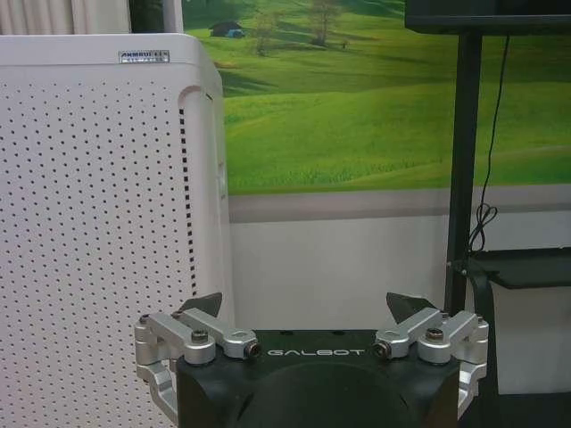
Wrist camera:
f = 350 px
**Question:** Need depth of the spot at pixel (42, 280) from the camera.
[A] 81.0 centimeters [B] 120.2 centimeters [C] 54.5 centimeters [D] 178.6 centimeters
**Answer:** C

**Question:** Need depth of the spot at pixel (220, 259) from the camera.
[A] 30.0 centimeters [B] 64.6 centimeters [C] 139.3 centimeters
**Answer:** B

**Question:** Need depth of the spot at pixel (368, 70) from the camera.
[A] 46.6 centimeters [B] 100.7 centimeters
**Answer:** B

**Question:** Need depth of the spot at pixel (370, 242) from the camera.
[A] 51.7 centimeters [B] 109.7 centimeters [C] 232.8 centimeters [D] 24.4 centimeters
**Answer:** B

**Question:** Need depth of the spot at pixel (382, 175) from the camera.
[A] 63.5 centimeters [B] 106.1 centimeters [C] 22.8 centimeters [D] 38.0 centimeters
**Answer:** B

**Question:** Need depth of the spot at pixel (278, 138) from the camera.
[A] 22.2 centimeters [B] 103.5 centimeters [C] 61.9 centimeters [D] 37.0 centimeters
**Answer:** B

